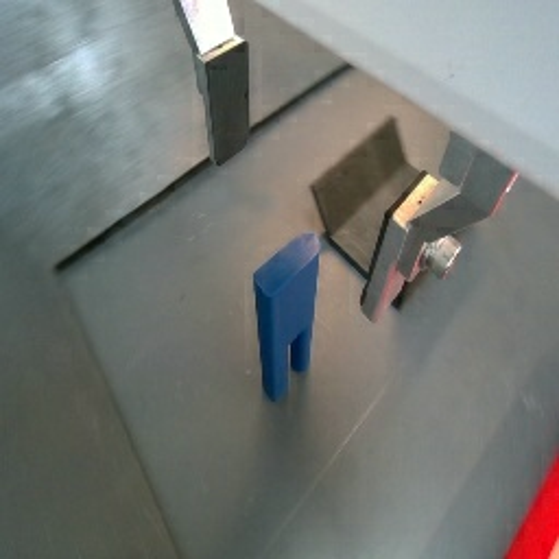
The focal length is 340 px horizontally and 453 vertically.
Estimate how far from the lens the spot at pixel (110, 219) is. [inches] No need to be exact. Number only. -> 13
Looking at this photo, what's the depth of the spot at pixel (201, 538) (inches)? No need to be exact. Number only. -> 8
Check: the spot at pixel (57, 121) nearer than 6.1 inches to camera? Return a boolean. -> false
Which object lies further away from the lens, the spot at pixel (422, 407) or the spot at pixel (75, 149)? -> spot at pixel (75, 149)
